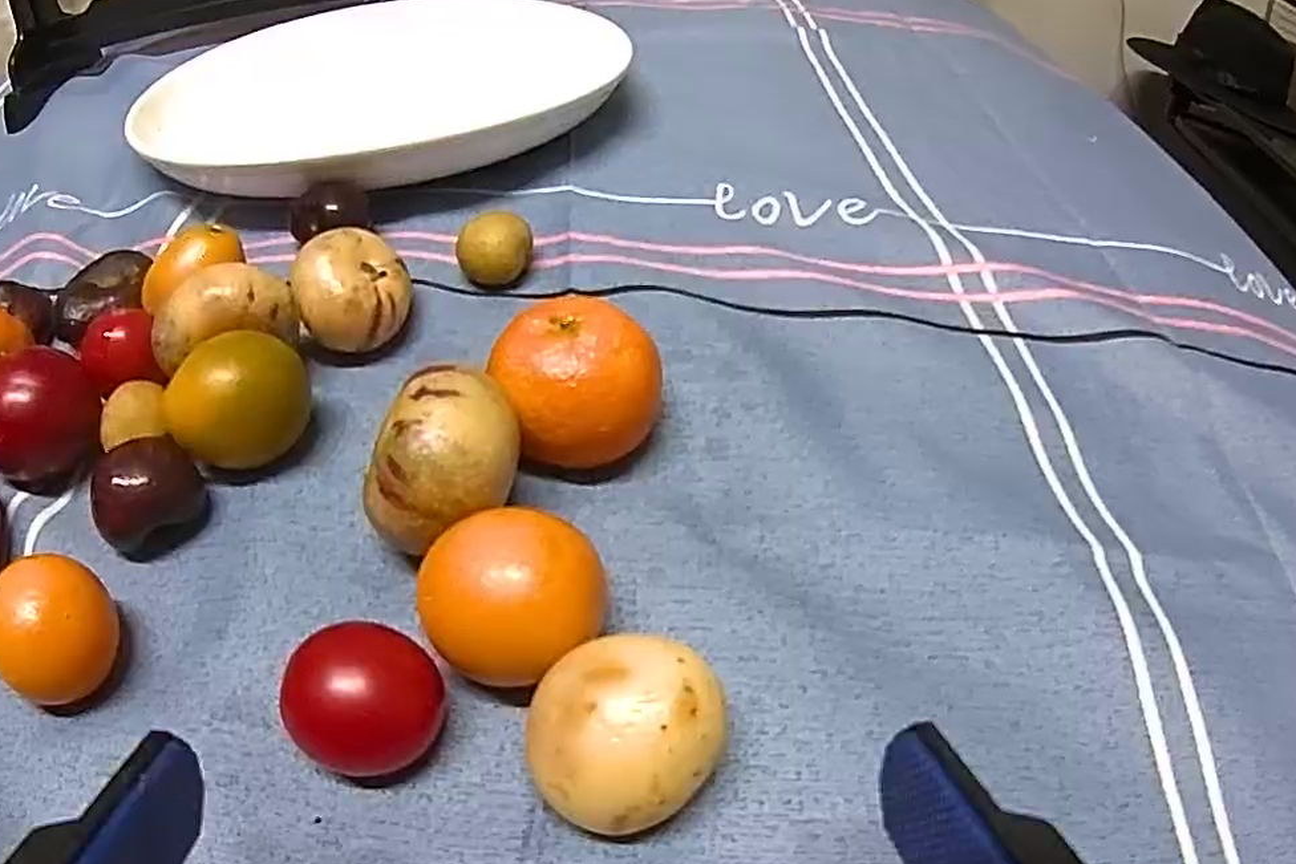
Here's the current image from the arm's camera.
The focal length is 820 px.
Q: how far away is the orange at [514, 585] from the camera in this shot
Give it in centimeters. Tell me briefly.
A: From where the picture was taken, the orange at [514, 585] is about 15.8 cm away.
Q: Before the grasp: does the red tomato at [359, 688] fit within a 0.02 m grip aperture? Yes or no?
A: no
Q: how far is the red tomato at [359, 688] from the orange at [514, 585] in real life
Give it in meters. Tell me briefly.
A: The distance of the orange at [514, 585] from the red tomato at [359, 688] is about 0.036 m.
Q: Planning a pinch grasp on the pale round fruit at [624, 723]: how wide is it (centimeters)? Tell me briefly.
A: In reality, the pale round fruit at [624, 723] is 3.6 cm wide.
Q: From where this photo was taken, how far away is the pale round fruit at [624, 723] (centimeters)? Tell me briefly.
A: The pale round fruit at [624, 723] sits 13.5 cm from the camera.
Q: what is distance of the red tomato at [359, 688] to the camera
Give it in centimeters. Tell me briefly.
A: From the viewpoint of this photo, the red tomato at [359, 688] is 15.1 cm away.
